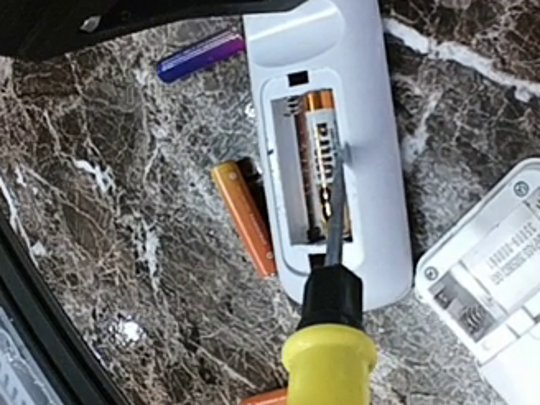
From this vantage point, how far off is the surface at (369, 68), in inches? Reply in plain English. Answer: Measured from the camera, the surface at (369, 68) is 6.2 inches away.
closer one? the surface at (229, 74) / the surface at (46, 18)
Reply in plain English. Answer: When the surface at (229, 74) and the surface at (46, 18) are compared by distance to the camera, the closer is the surface at (46, 18).
Please tell me the depth of the surface at (308, 60) as seen from the camera. [inches] Reply in plain English. Answer: From where the picture was taken, the surface at (308, 60) is about 6.3 inches away.
how much deeper in the frame is the surface at (203, 142) than the surface at (318, 371)
[inches] Reply in plain English. Answer: How much farther the surface at (203, 142) is than the surface at (318, 371) from the camera: 4.5 inches.
Using depth, how far is the surface at (308, 60) from the surface at (203, 142), in inches? Reply in plain English. Answer: Taking depth into account, the surface at (308, 60) and the surface at (203, 142) are 2.7 inches apart.
Give me the range from the camera to the surface at (38, 239). [inches] Reply in plain English. Answer: The depth at the surface at (38, 239) is 11.5 inches.
